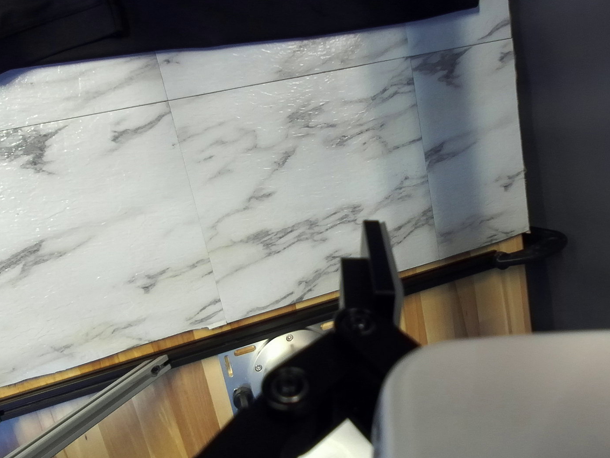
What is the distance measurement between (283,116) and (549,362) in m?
0.513

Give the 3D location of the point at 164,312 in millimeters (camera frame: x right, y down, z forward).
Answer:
(-169, 100, 561)

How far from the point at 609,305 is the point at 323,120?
0.469 metres

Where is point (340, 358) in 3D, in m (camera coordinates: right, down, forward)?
(0.008, 0.029, 0.102)

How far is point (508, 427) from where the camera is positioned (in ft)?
0.211

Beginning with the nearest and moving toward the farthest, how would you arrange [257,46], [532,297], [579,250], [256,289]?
[257,46] → [256,289] → [579,250] → [532,297]

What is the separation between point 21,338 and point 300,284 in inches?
12.79

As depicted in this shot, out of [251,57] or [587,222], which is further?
[587,222]

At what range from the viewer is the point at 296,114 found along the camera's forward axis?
56.2cm

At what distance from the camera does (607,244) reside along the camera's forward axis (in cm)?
60.7

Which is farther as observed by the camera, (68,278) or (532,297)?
(532,297)

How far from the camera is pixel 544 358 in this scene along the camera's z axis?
0.075m

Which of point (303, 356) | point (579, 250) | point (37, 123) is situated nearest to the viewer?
point (303, 356)

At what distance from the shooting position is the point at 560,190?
0.651 meters

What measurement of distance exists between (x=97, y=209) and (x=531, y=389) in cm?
52.8

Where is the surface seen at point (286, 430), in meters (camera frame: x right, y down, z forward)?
(-0.004, 0.039, 0.091)

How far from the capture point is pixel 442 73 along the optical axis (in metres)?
0.601

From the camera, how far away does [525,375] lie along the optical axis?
0.236ft

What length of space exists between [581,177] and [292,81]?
0.406 metres

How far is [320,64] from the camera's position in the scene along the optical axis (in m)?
0.559

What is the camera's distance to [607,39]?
0.530 m

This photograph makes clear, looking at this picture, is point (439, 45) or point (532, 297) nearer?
point (439, 45)
